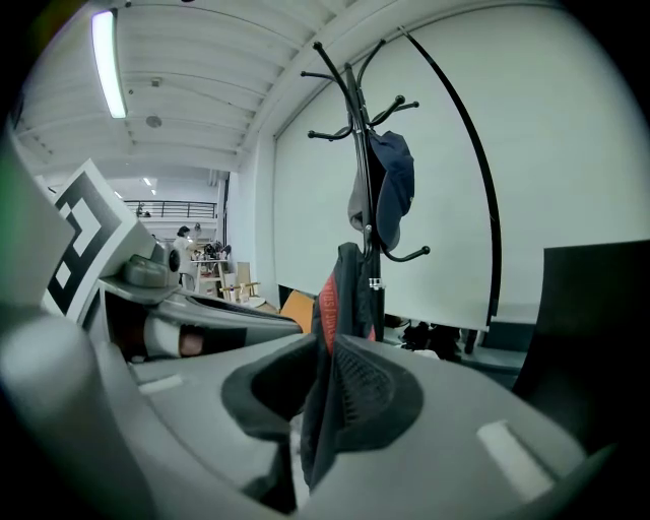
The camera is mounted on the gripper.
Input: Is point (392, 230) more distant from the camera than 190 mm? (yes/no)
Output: yes
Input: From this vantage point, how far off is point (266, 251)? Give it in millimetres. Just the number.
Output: 1621
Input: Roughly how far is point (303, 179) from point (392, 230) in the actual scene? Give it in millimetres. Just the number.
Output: 1146
